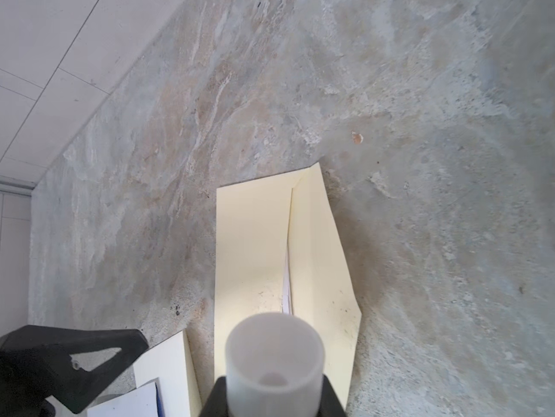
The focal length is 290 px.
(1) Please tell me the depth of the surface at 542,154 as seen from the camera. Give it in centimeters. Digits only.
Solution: 17.7
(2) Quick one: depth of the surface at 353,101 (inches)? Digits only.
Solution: 9.8
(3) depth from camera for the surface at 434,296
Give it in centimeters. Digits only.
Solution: 19.2
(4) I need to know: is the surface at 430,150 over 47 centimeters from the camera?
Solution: no
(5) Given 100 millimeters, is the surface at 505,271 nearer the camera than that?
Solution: no
